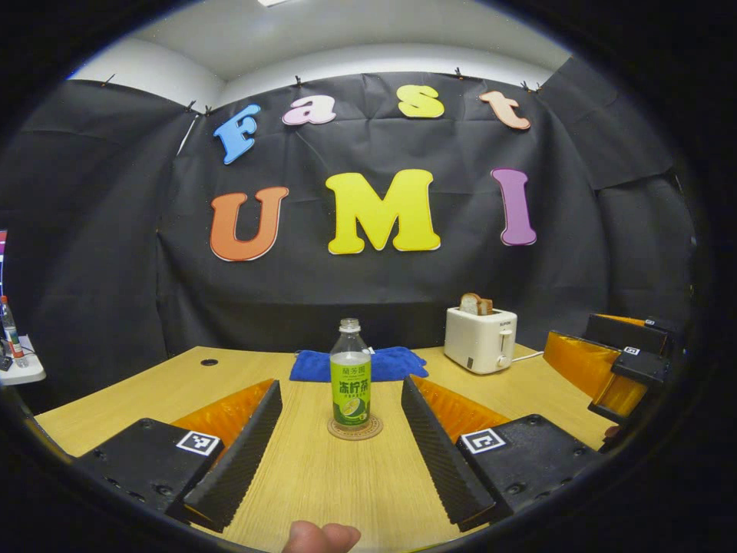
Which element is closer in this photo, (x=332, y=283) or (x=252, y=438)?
(x=252, y=438)

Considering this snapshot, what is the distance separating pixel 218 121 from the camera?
76.4cm

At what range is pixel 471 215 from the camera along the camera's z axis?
0.679 m

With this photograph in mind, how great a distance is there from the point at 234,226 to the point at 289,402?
0.621 metres

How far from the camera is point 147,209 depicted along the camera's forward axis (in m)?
0.546

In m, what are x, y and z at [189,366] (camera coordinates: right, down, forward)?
(-0.459, 0.270, 0.464)

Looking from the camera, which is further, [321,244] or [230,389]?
[321,244]

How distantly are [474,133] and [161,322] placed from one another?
1.344 metres

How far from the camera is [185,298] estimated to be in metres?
0.658

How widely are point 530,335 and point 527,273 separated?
0.235m

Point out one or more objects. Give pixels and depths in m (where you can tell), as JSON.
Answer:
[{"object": "wooden table", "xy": [325, 476]}, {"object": "white toaster", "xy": [480, 346], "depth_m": 0.469}, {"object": "green label", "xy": [351, 377], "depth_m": 0.288}, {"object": "round coaster", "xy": [355, 428], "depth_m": 0.294}, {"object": "blue cloth", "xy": [387, 362], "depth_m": 0.557}]

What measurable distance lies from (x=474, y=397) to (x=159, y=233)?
41.94 inches

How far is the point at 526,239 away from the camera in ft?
2.177

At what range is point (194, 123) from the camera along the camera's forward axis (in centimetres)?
73.5

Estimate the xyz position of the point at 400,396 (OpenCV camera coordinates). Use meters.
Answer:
(0.068, 0.262, 0.415)

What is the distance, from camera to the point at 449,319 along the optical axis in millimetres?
616

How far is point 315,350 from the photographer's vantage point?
0.677m

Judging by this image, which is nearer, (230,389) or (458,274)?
(230,389)
